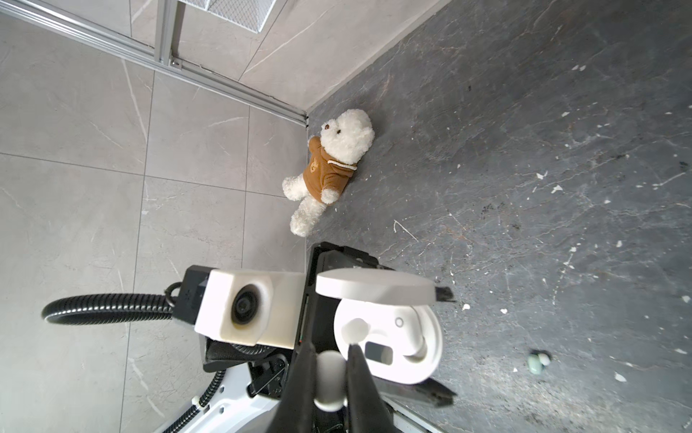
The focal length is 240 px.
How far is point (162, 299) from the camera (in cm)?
15.3
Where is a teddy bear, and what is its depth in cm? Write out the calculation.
Location: (342, 143)
Edges: (290, 222), (361, 110)
Size in the image = √((361 − 290)² + (222 − 110)²) = 133 px
Actual size ≈ 30.0 cm
Depth = focal length × actual size / size in the image = 240 × 30.0 / 133 = 54.1 cm
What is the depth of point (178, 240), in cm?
63.4
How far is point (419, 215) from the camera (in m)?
0.47
